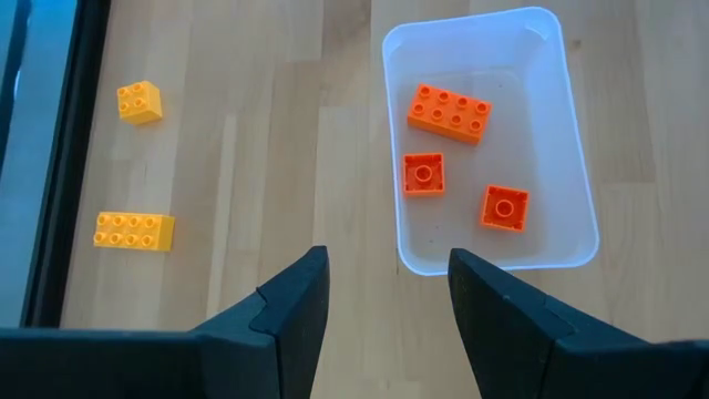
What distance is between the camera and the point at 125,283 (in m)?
0.333

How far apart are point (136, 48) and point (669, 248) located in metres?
0.533

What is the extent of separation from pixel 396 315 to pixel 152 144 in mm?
288

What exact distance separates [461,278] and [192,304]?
29.5 cm

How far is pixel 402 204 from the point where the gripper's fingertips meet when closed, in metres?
0.206

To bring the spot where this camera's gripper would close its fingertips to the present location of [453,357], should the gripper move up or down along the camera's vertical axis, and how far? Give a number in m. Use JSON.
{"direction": "down", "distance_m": 0.103}

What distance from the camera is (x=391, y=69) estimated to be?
0.971 ft

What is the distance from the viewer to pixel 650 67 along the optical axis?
0.306m

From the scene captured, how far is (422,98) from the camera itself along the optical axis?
307 mm

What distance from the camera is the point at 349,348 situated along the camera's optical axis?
0.296m

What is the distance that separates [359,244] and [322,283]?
0.221m

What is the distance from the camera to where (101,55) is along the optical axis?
0.386m

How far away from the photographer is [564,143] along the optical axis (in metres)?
0.259

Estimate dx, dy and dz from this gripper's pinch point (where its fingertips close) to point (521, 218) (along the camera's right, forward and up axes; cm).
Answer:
(11.8, 17.1, 0.7)

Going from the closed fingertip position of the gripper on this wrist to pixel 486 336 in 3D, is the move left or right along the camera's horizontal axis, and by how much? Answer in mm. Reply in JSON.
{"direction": "right", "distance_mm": 19}

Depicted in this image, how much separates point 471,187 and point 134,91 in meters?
0.330

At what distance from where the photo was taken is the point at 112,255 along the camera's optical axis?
1.116 feet

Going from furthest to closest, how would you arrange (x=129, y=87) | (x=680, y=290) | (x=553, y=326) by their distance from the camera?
(x=129, y=87), (x=680, y=290), (x=553, y=326)

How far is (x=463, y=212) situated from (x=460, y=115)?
8.1 cm

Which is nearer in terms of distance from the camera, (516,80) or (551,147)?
(551,147)

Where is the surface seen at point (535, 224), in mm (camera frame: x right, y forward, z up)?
(146, 293, -17)

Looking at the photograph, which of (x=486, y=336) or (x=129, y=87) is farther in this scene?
(x=129, y=87)

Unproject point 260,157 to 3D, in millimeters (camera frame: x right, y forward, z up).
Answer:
(-91, 339, 43)

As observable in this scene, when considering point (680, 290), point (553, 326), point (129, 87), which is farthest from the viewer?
point (129, 87)

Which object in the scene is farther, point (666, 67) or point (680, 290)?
point (666, 67)

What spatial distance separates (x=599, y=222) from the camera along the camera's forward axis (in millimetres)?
288

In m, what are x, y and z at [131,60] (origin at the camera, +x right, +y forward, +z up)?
(-0.242, 0.380, 0.153)
